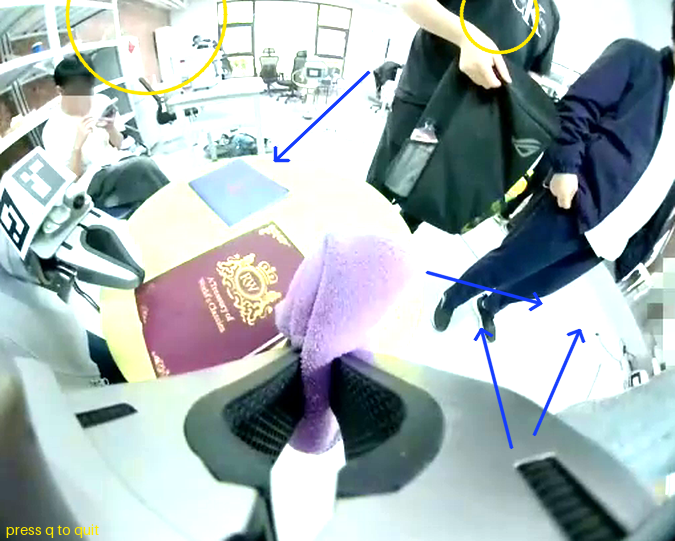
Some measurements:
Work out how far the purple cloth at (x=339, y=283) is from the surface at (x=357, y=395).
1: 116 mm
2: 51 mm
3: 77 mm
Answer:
2
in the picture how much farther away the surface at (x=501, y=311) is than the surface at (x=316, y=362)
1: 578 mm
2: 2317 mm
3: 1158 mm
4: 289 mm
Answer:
3
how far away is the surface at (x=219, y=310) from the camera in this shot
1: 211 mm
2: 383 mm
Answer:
1
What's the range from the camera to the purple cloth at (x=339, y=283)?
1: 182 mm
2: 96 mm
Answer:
2
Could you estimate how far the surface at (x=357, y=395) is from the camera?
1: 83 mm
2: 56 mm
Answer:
1
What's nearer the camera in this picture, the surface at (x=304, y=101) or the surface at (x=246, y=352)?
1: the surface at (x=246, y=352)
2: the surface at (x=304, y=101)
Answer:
1
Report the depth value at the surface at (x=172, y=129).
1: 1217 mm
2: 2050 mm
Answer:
2
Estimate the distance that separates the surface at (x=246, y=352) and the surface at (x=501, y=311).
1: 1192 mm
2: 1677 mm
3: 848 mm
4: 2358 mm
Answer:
2
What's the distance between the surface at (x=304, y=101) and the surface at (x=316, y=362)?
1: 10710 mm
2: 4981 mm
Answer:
2
